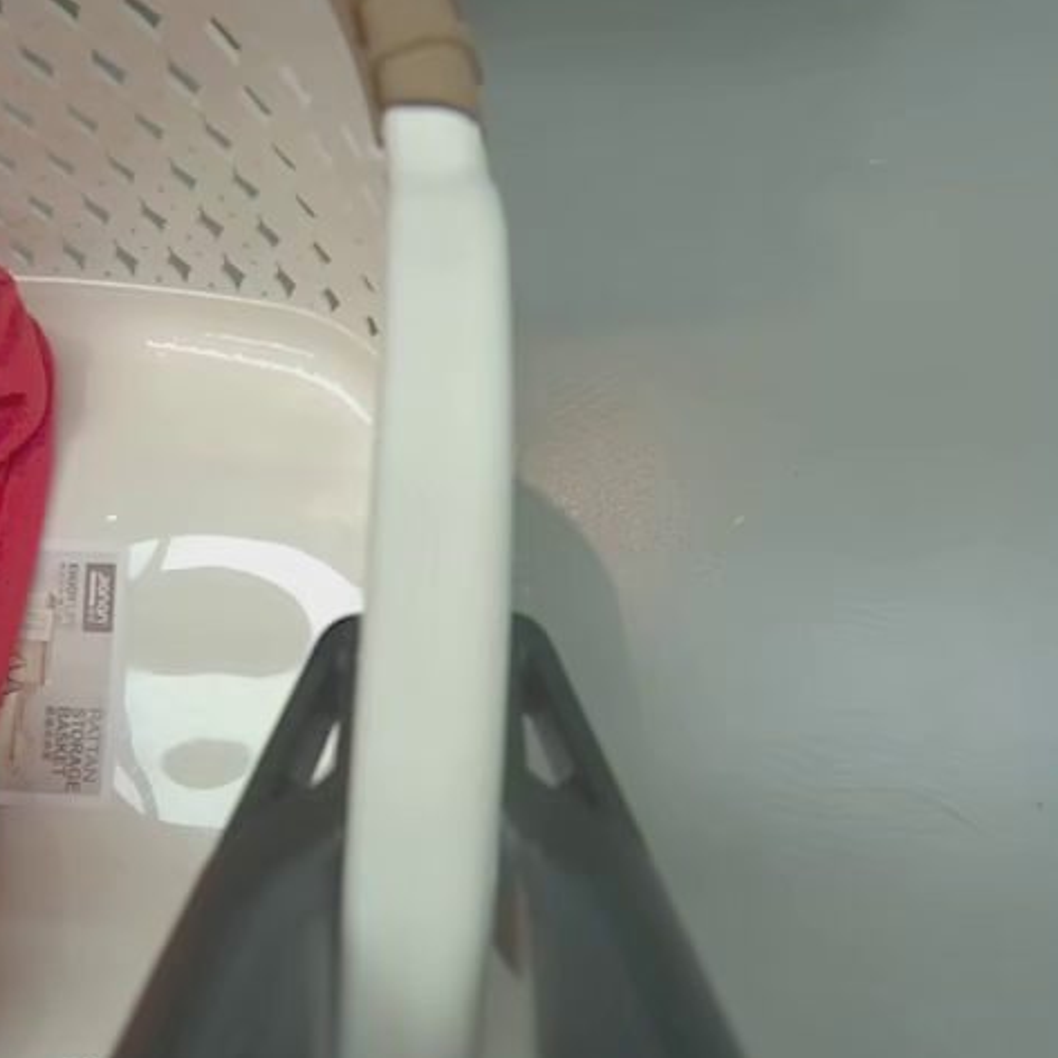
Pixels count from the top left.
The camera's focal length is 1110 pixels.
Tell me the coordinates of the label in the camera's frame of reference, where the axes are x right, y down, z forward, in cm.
(-8.4, 2.7, 22.0)
